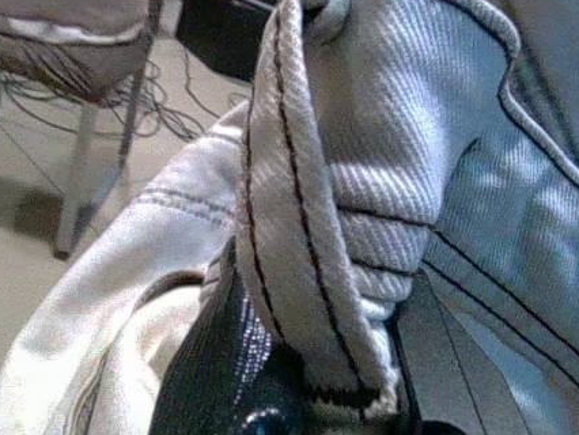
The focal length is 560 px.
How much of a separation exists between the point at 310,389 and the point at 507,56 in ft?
0.170

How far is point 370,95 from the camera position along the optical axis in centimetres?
6.8

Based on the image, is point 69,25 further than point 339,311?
Yes

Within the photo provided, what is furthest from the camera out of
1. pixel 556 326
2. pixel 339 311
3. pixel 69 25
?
pixel 69 25

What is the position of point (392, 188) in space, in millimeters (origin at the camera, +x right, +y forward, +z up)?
(12, 66, 4)

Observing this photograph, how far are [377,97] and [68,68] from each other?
0.978 m

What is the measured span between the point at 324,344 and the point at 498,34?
47 millimetres

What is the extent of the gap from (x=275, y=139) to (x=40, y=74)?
991mm

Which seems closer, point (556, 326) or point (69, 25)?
point (556, 326)

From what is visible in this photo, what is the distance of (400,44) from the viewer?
69 mm

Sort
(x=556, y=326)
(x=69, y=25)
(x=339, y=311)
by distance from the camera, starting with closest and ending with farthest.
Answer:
(x=339, y=311) → (x=556, y=326) → (x=69, y=25)

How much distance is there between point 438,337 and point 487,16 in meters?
0.043

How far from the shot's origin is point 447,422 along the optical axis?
63 millimetres

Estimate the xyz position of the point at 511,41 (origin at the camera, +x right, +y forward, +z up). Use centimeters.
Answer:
(3.0, 7.5, 2.4)

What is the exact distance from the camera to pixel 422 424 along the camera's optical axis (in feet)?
0.207

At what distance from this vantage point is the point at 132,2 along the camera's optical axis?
1.028 meters

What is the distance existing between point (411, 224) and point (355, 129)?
14 millimetres

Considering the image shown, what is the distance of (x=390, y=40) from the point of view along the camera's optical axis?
6.9 centimetres

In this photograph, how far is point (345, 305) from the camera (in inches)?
2.49

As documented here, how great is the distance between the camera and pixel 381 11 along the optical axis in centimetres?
6.8

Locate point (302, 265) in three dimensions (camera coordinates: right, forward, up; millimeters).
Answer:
(1, 63, -5)

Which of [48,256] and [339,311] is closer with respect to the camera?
[339,311]

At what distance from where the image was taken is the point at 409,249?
0.229ft
